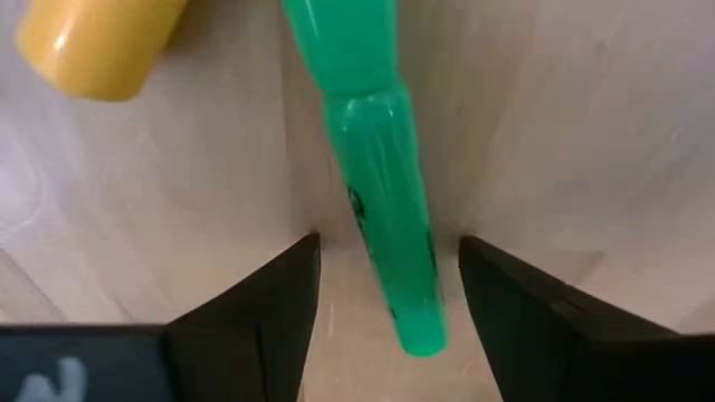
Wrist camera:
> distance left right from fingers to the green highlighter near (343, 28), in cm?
Left 1.3 centimeters
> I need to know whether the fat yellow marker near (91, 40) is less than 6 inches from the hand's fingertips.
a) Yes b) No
a
